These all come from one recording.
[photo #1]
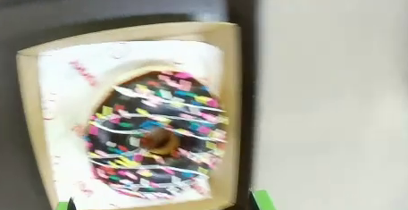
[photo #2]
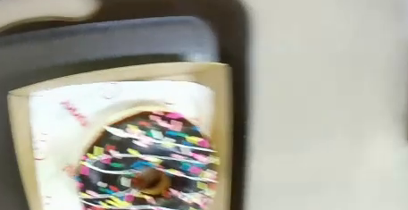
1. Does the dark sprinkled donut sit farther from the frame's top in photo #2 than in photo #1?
yes
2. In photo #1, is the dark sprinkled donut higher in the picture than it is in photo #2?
yes
